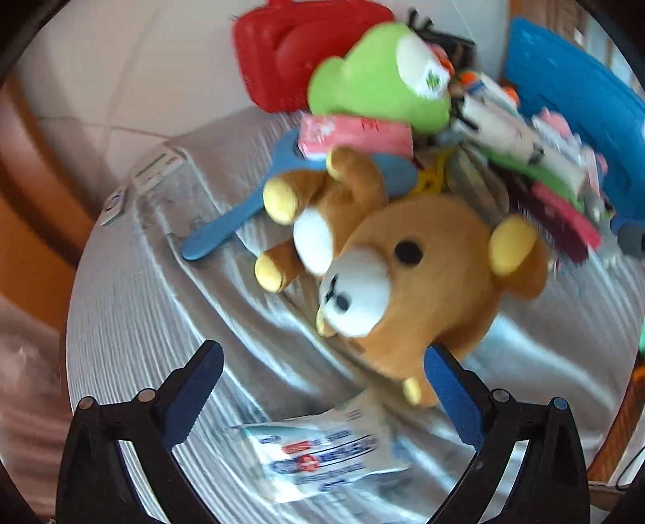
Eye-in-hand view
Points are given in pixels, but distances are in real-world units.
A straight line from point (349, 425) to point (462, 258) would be 12.7 cm long.
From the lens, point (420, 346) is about 11.7 cm away.
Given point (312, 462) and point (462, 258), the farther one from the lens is point (312, 462).
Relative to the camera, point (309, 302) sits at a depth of 21.5 cm.
